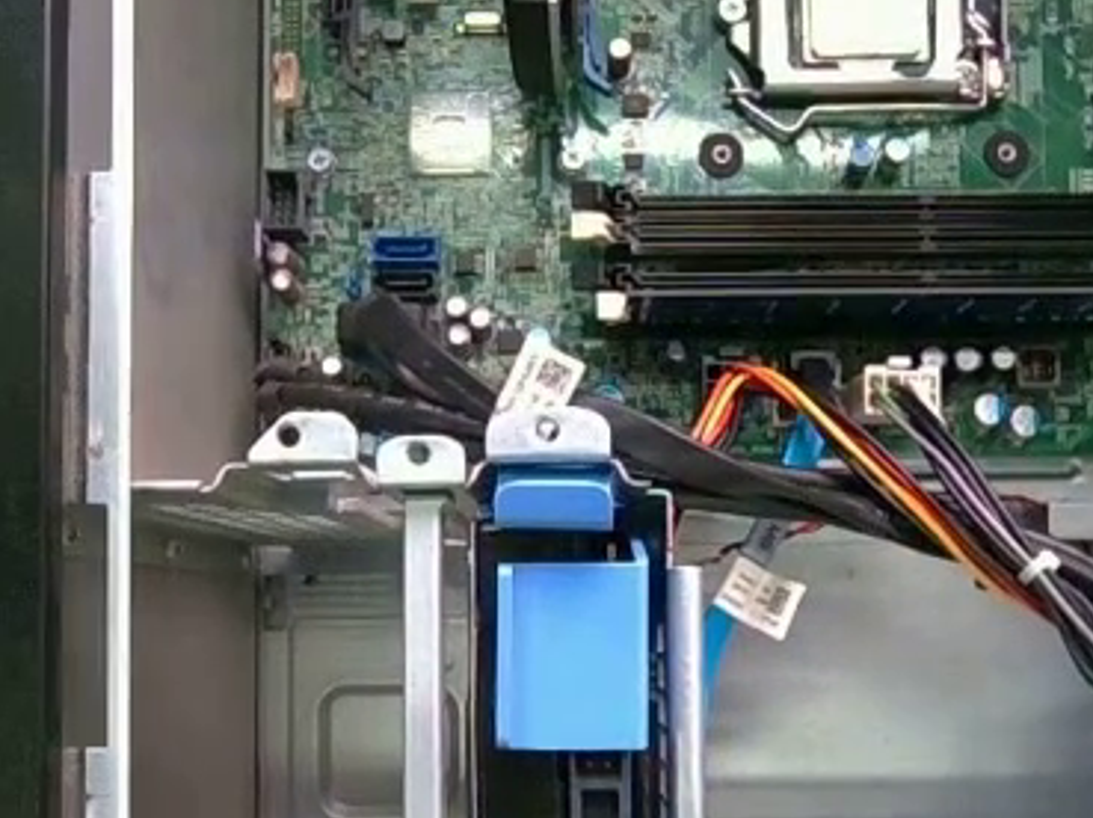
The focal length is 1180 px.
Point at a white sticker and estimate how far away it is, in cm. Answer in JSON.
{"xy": [753, 594], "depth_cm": 26.5}
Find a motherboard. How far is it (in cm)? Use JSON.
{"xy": [839, 114], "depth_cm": 30.5}
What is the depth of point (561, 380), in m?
0.231
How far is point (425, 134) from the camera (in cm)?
30.7
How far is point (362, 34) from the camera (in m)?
0.308
